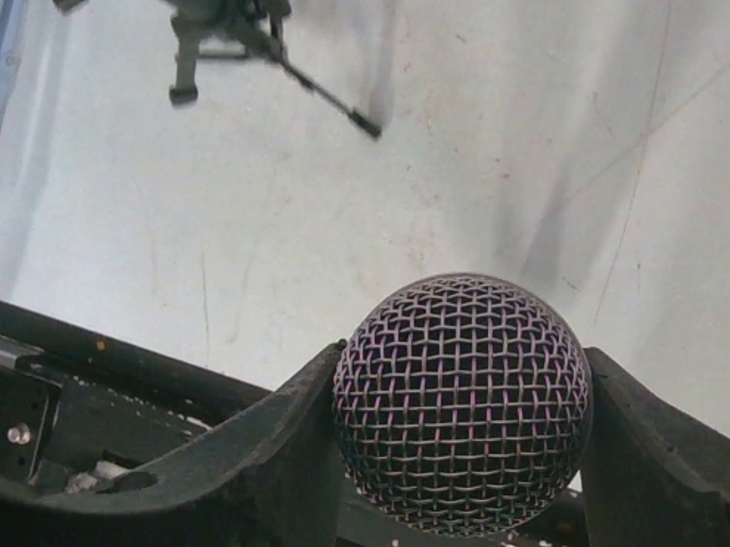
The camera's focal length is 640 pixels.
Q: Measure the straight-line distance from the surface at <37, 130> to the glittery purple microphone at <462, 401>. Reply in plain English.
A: Looks like 47.7 centimeters.
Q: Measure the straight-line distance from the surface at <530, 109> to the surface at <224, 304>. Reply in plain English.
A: Looks like 23.2 centimeters.
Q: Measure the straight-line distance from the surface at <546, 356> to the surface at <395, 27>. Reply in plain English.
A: Looks like 33.4 centimeters.
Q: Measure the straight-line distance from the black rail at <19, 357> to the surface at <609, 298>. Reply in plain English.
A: Looks like 41.0 centimeters.
